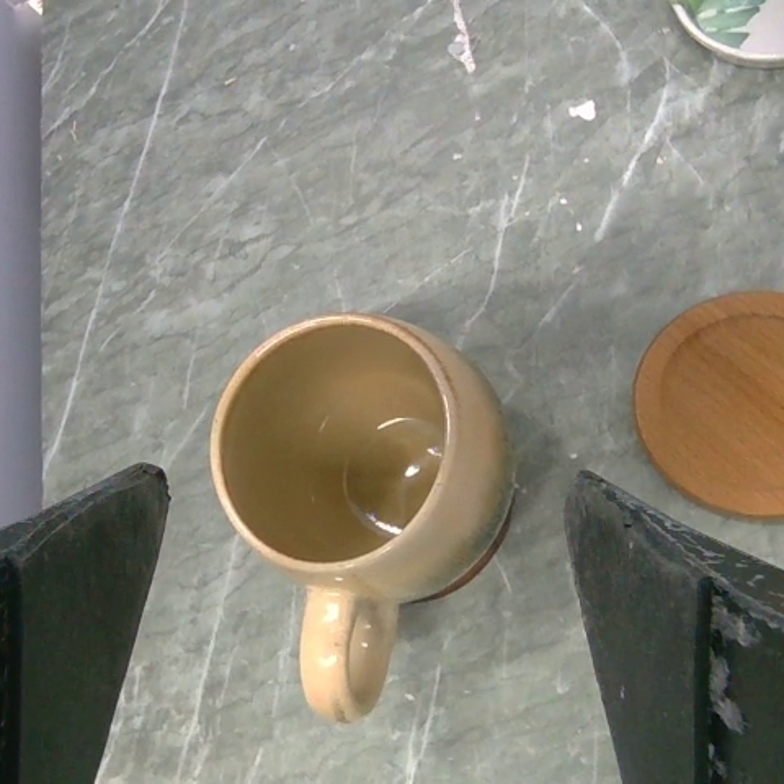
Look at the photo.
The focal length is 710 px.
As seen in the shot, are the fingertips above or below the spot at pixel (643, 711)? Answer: In the shot, the fingertips are above the spot at pixel (643, 711).
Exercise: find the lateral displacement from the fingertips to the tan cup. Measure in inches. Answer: Around 0.3 in to the left.
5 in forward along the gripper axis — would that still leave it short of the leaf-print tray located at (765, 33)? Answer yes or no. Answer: Yes.
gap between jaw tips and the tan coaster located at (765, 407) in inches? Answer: Approximately 7.5 in.
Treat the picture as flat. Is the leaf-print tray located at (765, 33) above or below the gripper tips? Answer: The leaf-print tray located at (765, 33) appears above the gripper tips in the picture.
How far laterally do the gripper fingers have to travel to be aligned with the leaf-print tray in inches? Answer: Close to 6.7 in to the right.
